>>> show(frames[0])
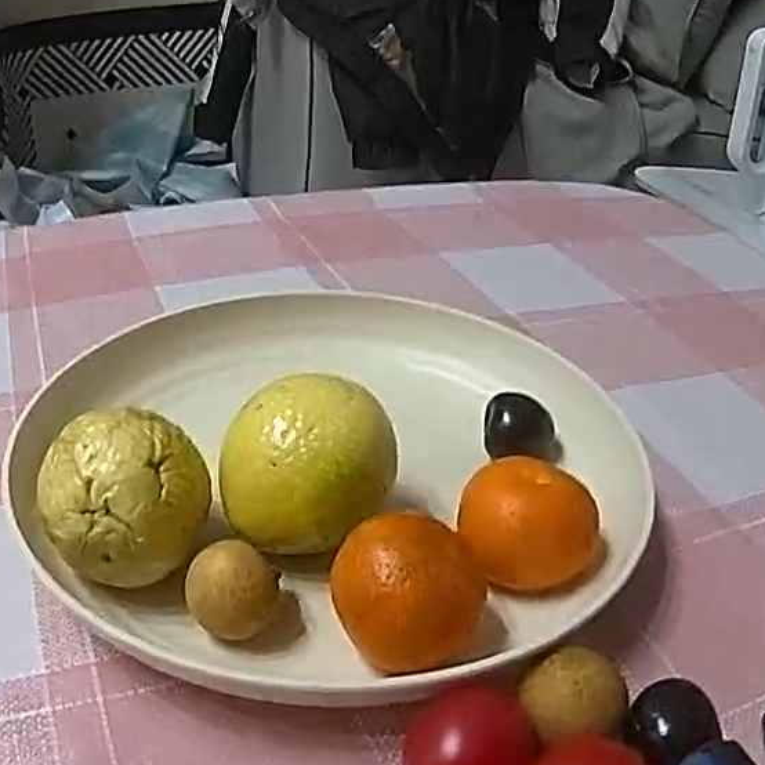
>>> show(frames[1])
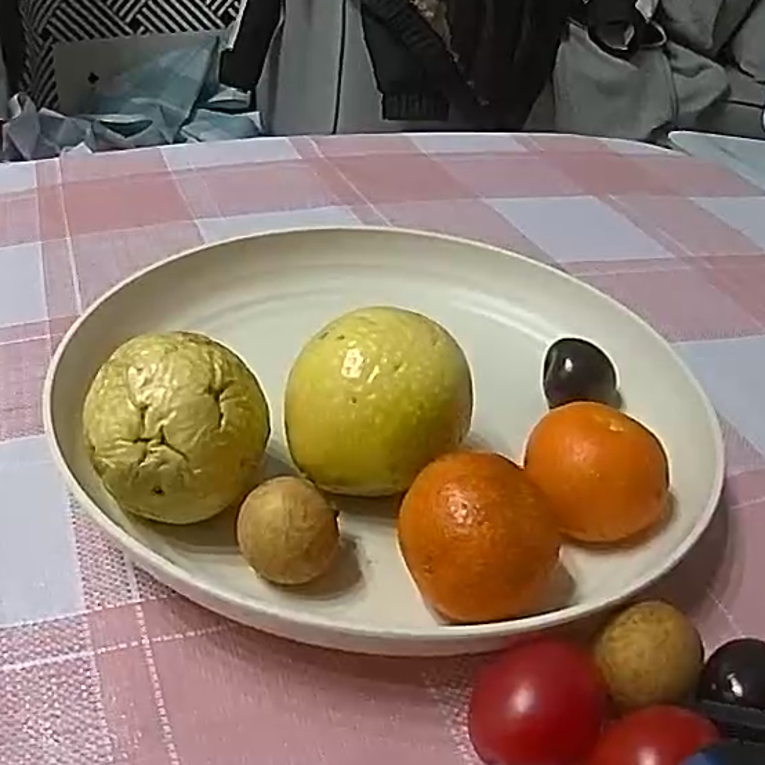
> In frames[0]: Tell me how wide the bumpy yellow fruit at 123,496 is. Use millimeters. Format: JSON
{"value_mm": 47}
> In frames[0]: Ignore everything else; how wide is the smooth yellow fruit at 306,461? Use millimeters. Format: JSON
{"value_mm": 48}
